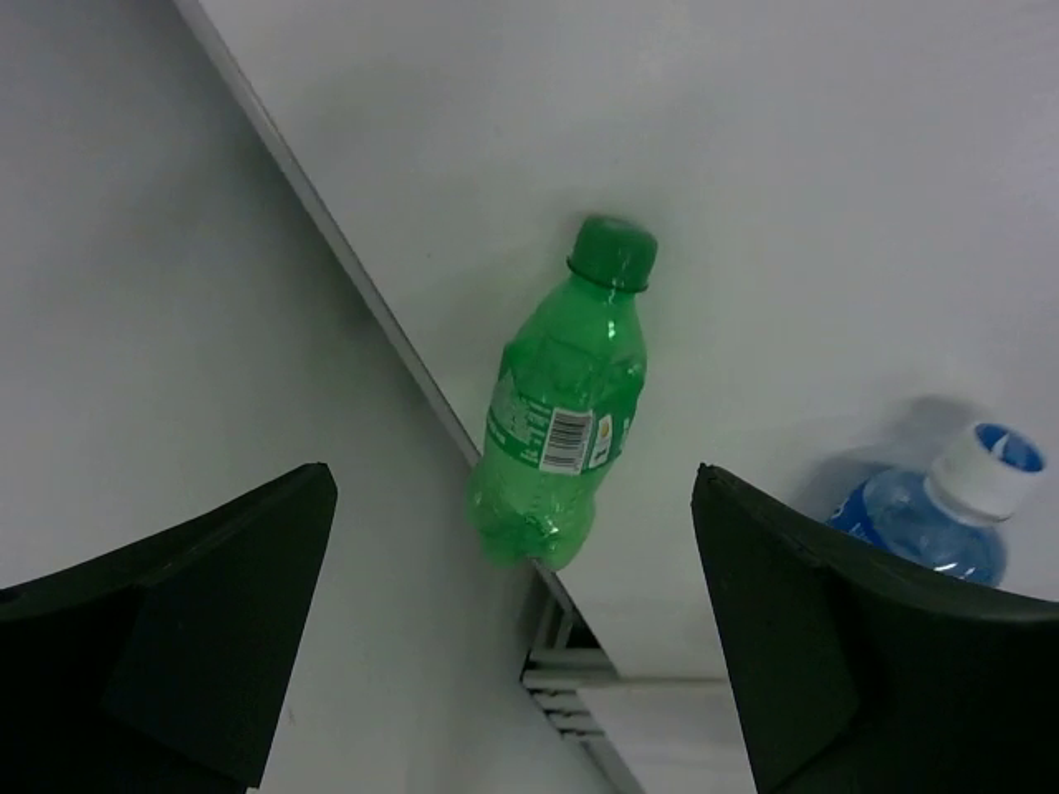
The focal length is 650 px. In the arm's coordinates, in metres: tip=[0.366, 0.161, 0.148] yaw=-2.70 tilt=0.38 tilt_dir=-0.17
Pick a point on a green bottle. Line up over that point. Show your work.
Green bottle: at (555, 406)
Where the gripper would land: (614, 265)
Offset right in the image ~ -0.013 m
Offset up in the image ~ -0.048 m
Image right, in the arm's axes = (cos(yaw), sin(yaw)) = (cos(-2.70), sin(-2.70)) = (-0.904, -0.427)
Image up, in the arm's axes = (-sin(yaw), cos(yaw)) = (0.427, -0.904)
Move = offset right * image right + offset up * image up = -0.013 * (-0.904, -0.427) + (-0.048) * (0.427, -0.904) = (-0.009, 0.049) m
New position = tip + move = (0.366, 0.161) + (-0.009, 0.049) = (0.357, 0.210) m
Distance to move = sqrt((-0.009)**2 + 0.049**2) = 0.050 m
Lined up before moving (within 0.02 m)? 0.050 >= 0.02, so no
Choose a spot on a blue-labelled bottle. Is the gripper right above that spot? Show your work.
Blue-labelled bottle: at (930, 510)
Where the gripper would land: (614, 265)
Offset right in the image ~ 0.136 m
Offset up in the image ~ -0.087 m
Image right, in the arm's axes = (cos(yaw), sin(yaw)) = (cos(-2.70), sin(-2.70)) = (-0.904, -0.427)
Image up, in the arm's axes = (-sin(yaw), cos(yaw)) = (0.427, -0.904)
Move = offset right * image right + offset up * image up = 0.136 * (-0.904, -0.427) + (-0.087) * (0.427, -0.904) = (-0.160, 0.021) m
New position = tip + move = (0.366, 0.161) + (-0.160, 0.021) = (0.206, 0.182) m
Distance to move = sqrt((-0.160)**2 + 0.021**2) = 0.161 m
Lined up (within 0.02 m)? 0.161 >= 0.02, so no
